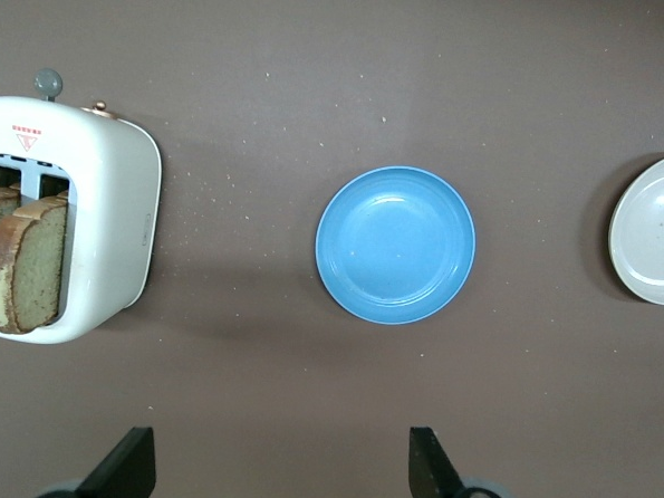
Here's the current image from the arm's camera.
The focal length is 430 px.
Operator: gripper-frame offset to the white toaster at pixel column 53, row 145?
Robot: 210 millimeters left, 152 millimeters up, 216 millimeters forward
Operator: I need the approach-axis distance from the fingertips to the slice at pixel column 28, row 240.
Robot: 171 millimeters
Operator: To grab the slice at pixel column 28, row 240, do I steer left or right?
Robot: left
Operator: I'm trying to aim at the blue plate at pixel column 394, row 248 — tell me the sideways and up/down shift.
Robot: 116 millimeters right, 59 millimeters up
